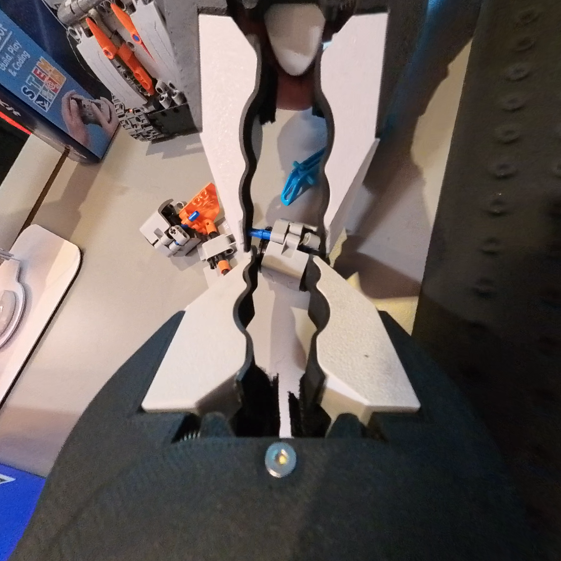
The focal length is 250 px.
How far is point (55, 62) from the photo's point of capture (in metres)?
0.283

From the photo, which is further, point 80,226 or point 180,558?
point 80,226

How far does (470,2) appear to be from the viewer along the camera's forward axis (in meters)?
0.196

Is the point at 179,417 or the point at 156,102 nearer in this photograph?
the point at 179,417

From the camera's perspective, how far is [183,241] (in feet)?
0.666

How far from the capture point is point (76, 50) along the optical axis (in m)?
0.295

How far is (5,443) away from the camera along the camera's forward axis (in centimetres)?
24.2

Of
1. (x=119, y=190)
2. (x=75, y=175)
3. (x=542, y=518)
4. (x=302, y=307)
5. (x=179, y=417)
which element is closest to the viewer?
(x=179, y=417)

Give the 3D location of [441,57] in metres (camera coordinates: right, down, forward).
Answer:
(0.120, -0.167, 0.191)

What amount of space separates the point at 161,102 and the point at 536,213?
0.299 metres

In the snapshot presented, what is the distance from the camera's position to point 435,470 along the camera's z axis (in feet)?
0.164

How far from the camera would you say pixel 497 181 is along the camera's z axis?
13.1cm

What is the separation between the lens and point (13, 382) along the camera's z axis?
267 millimetres

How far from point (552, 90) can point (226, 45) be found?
17.0 cm

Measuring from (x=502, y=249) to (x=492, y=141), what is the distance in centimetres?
6.5

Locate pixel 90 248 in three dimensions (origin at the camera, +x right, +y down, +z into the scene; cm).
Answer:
(-21.6, -3.6, 28.9)

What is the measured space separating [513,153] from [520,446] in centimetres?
14.0

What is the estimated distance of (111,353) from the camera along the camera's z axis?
226mm

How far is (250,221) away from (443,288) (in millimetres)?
108

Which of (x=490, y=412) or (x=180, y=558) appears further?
(x=490, y=412)

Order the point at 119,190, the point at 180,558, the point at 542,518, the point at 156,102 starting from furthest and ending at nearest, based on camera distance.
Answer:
the point at 119,190
the point at 156,102
the point at 542,518
the point at 180,558

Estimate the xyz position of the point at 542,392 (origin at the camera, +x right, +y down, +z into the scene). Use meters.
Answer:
(0.106, 0.045, 0.100)

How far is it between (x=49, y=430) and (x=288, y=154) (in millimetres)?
322
